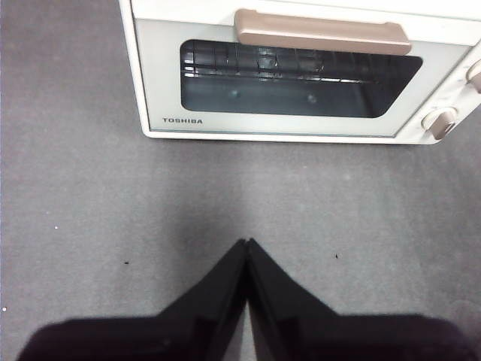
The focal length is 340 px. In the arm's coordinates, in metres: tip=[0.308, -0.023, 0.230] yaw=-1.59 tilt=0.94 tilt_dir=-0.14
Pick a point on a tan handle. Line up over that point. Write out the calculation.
Tan handle: pixel (258, 29)
Going straight down, the gripper lands at: (211, 337)
Gap right in the picture ≈ 0.012 m
Gap up in the picture ≈ 0.168 m
Picture right, in the arm's axes = (cos(yaw), sin(yaw)) = (cos(-1.59), sin(-1.59)) = (-0.019, -1.000)
Picture up, in the arm's axes = (-sin(yaw), cos(yaw)) = (1.000, -0.019)
Move = gap right × picture right + gap up × picture up = 0.012 × (-0.019, -1.000) + 0.168 × (1.000, -0.019) = (0.168, -0.015) m
Target = tip + move = (0.308, -0.023) + (0.168, -0.015) = (0.476, -0.038) m
Length of the move = √(0.168² + (-0.015)²) = 0.169 m
Lined up before moving (within 0.02 m)? 0.169 ≥ 0.02, so no
